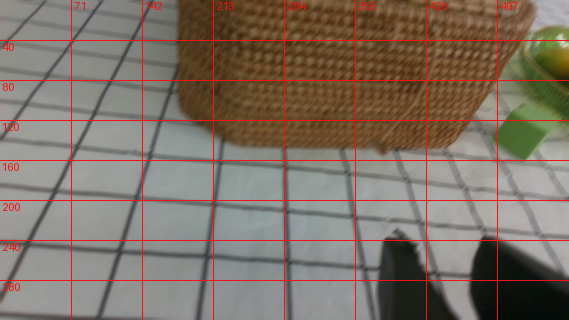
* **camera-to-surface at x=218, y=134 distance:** 31.8 cm.
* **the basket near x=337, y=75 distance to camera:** 28.1 cm.
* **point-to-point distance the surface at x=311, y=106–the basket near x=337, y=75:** 3.0 cm.
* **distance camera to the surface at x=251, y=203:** 28.1 cm.
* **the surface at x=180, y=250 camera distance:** 24.6 cm.
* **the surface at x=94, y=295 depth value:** 21.8 cm.
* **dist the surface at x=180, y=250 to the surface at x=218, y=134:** 10.6 cm.
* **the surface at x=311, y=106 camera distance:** 29.7 cm.
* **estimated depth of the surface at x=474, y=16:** 27.1 cm.
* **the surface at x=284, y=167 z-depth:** 31.3 cm.
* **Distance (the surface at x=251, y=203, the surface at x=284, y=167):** 4.8 cm.
